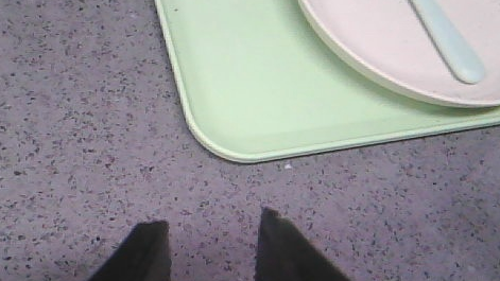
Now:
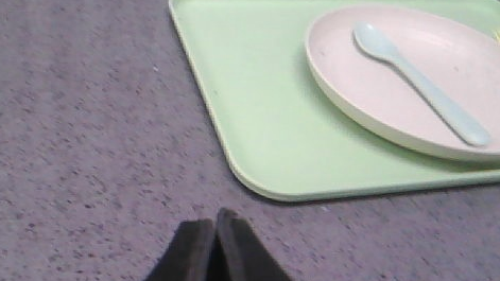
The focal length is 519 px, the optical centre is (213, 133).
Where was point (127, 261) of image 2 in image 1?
[62, 242]
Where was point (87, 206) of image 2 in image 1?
[16, 172]
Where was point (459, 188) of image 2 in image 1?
[438, 135]
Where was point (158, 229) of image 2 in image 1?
[99, 200]
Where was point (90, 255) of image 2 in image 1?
[22, 234]
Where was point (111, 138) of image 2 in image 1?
[48, 77]
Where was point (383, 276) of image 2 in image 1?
[341, 246]
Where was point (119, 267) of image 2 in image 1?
[52, 251]
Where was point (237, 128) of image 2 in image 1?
[197, 61]
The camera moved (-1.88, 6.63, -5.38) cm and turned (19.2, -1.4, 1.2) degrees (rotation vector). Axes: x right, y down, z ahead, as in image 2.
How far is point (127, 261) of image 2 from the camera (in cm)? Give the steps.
Match in image 1: (62, 242)
Lens distortion: small
Corrected for the turn = (62, 242) rotated by (-19.2, 1.4, -1.2) degrees = (60, 448)
Shift in y = 448 − 261 = 187 px
Pixels from centre = 448 − 133 = 315 px
Depth = (focal length × move down − pixels from centre × move ahead) / shift = (519 × 6.63 − 315 × (-5.38)) / 187 = (3440.97 − (-1694.7)) / 187 = 5135.67 / 187 = 27.5 cm
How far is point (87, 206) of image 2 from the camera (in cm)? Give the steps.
Match in image 1: (16, 172)
Lens distortion: small
Corrected for the turn = (16, 172) rotated by (-19.2, 1.4, -1.2) degrees = (17, 362)
Shift in y = 362 − 206 = 156 px
Pixels from centre = 362 − 133 = 229 px
Depth = (focal length × move down − pixels from centre × move ahead) / shift = (519 × 6.63 − 229 × (-5.38)) / 156 = (3440.97 − (-1232.02)) / 156 = 4672.99 / 156 = 30.0 cm
